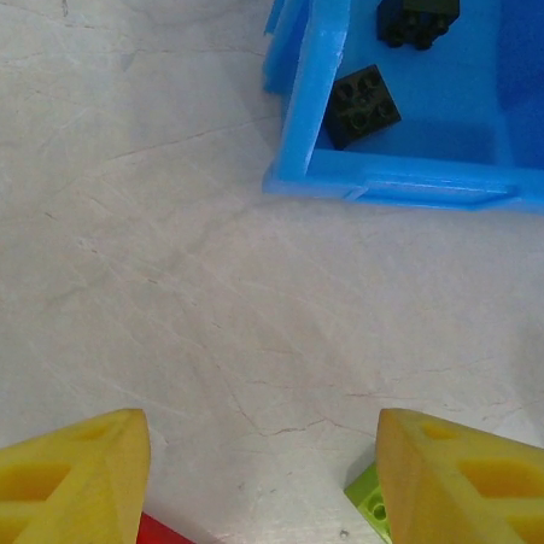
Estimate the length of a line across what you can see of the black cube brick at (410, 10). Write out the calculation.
Physical size ~ 4.3 cm
Opposite edges: (378, 8), (459, 15)
Size in the image = sqrt((459 - 378)**2 + (15 - 8)**2) = 81 px
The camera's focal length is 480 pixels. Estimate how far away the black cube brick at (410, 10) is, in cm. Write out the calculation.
Distance from the camera = focal length * physical size / size in the image = 480 * 4.3 / 81 = 25.5 cm
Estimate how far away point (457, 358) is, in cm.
26.2
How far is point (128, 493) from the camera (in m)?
0.08
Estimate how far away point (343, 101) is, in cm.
23.6
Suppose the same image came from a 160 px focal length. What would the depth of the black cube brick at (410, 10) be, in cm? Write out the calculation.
Distance from the camera = focal length * physical size / size in the image = 160 * 4.3 / 81 = 8.5 cm
